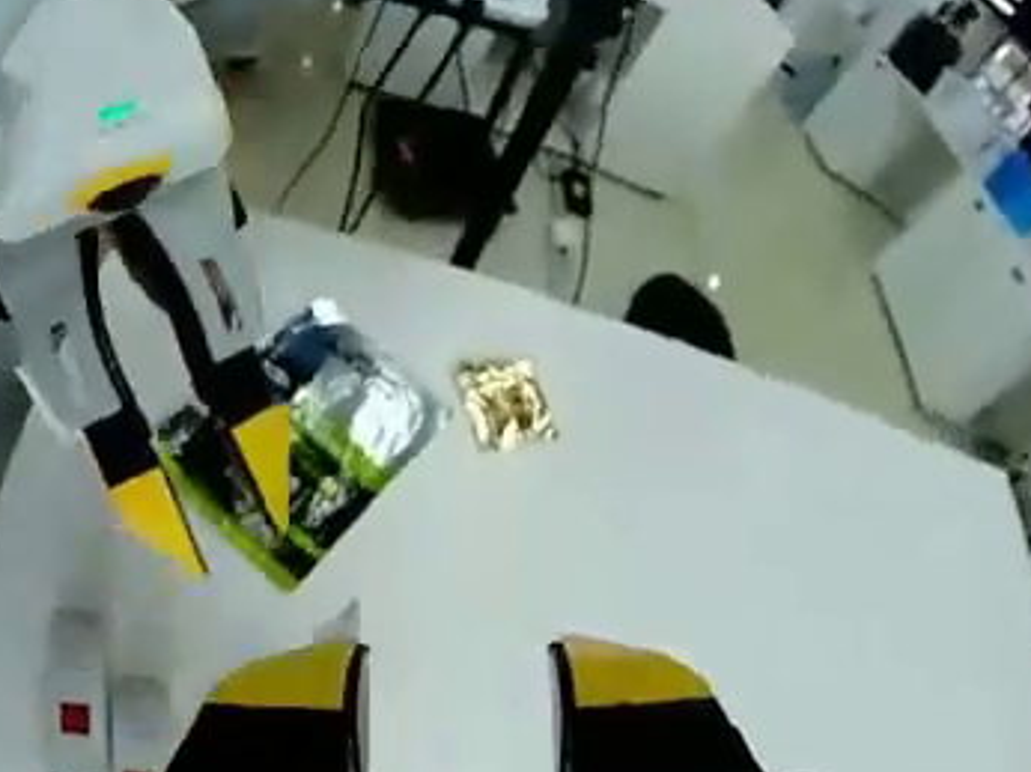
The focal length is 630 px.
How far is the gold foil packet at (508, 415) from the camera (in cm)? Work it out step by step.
Physical size ≈ 6.7 cm
Endpoints: (497, 358), (515, 449)
Size in pixels = √((515 − 497)² + (449 − 358)²) = 93 px
Distance = focal length × physical size / size in pixels = 630 × 6.7 / 93 = 45.4 cm
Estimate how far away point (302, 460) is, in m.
0.353
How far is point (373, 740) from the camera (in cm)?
28.4
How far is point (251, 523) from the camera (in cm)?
32.3
